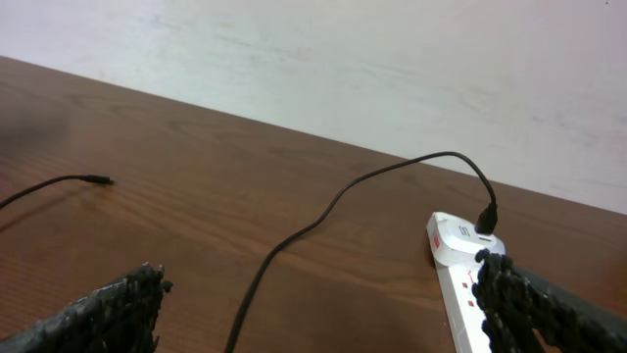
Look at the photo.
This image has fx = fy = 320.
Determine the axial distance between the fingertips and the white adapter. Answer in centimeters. 19.8 cm or so.
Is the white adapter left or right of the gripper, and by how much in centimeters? About 14.9 cm right.
